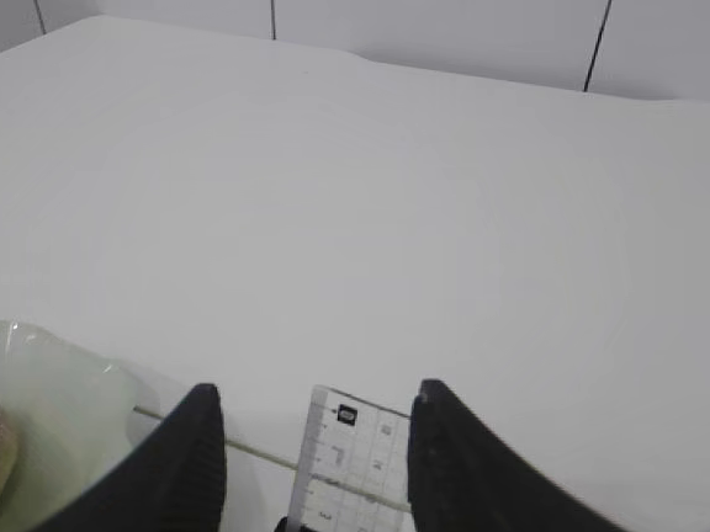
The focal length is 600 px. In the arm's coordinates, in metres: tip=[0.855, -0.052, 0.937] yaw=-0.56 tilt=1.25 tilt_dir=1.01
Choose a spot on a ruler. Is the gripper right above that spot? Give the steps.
Ruler: pixel (349, 485)
Spot straight below the gripper: (313, 529)
Gap right in the picture ≈ 0.009 m
Gap up in the picture ≈ 0.006 m
Picture right, in the arm's axes = (cos(yaw), sin(yaw)) = (cos(-0.56), sin(-0.56)) = (0.847, -0.531)
Picture up, in the arm's axes = (-sin(yaw), cos(yaw)) = (0.531, 0.847)
Move = gap right × picture right + gap up × picture up = 0.009 × (0.847, -0.531) + 0.006 × (0.531, 0.847) = (0.011, 0.000) m
Target = tip + move = (0.855, -0.052) + (0.011, 0.000) = (0.866, -0.052) m
Distance to move = √(0.011² + 0.000²) = 0.011 m
Lined up (within 0.02 m)? 0.011 < 0.02, so yes
